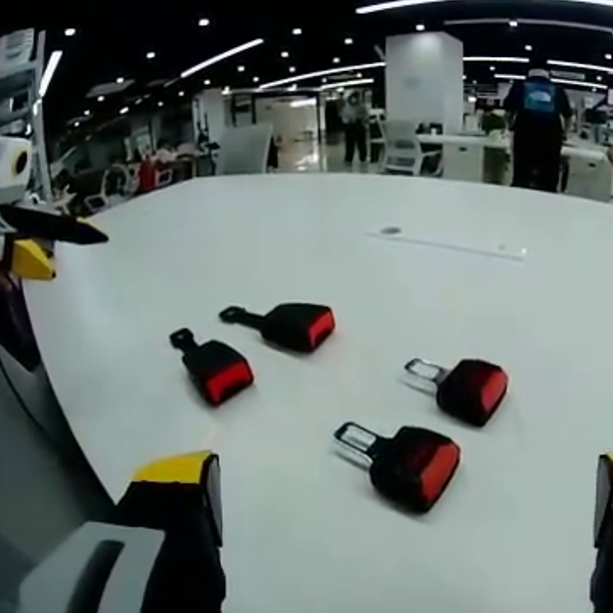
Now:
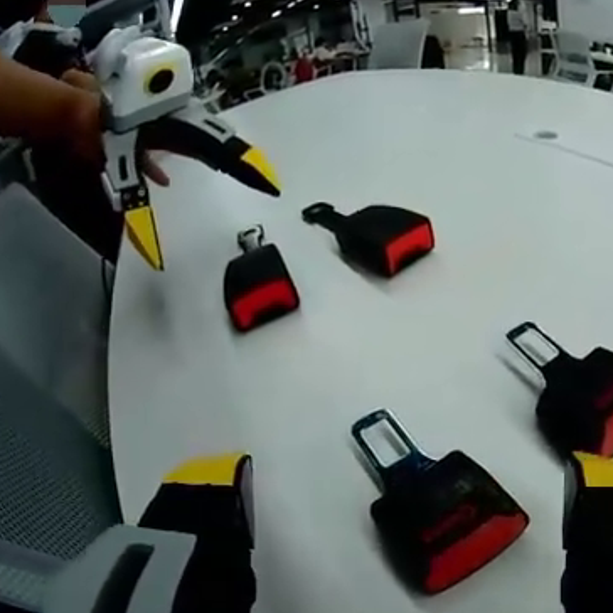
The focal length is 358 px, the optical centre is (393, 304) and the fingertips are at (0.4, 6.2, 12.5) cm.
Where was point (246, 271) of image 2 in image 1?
[206, 361]
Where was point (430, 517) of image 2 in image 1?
[407, 457]
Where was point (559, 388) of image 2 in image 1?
[447, 383]
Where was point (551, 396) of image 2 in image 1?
[444, 389]
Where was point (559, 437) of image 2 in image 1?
[456, 411]
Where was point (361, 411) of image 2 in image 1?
[334, 428]
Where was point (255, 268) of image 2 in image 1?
[211, 358]
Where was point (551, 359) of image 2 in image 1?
[436, 374]
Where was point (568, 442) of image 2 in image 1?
[463, 412]
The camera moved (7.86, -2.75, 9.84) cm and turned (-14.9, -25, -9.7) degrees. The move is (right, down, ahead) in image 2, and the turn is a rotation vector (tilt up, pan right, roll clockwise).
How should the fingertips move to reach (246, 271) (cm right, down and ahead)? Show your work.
In image 1: (206, 361)
Lens distortion: too large to triangulate
Estimated depth ≈ 24.5 cm
Right of the camera ≈ -10.7 cm
Down from the camera ≈ -2.4 cm
Offset = (right, down, depth) − fingertips = (-10.7, -2.4, 24.5) − (0.4, 6.2, 12.5) = (-11.1, -8.6, 12.0) cm
Between the fingers? no
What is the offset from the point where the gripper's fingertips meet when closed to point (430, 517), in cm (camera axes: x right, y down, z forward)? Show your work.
In image 1: (407, 457)
Lens distortion: too large to triangulate
Estimated depth ≈ 11.3 cm
Right of the camera ≈ 1.4 cm
Down from the camera ≈ 7.8 cm
Offset = (right, down, depth) − fingertips = (1.4, 7.8, 11.3) − (0.4, 6.2, 12.5) = (1.0, 1.6, -1.2) cm
Between the fingers? maybe
